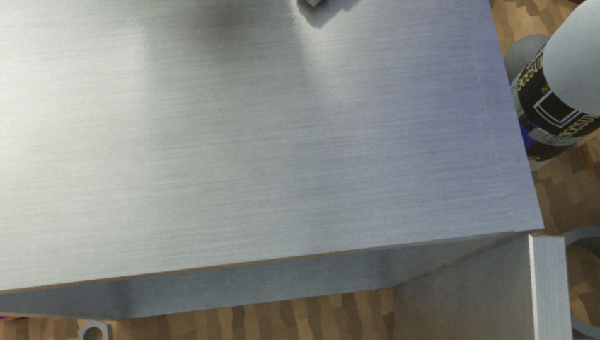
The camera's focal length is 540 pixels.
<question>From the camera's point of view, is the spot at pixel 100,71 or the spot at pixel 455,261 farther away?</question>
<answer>The spot at pixel 455,261.</answer>
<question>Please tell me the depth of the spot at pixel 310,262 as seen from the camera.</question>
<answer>49.4 cm.</answer>
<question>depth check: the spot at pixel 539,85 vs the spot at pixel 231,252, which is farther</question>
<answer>The spot at pixel 539,85.</answer>
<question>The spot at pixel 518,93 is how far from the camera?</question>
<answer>44.1 cm.</answer>
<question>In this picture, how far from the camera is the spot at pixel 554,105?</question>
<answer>40.1 cm.</answer>
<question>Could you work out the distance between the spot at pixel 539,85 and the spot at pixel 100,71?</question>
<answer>32.0 cm.</answer>
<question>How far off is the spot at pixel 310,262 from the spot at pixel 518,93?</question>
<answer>22.9 cm.</answer>
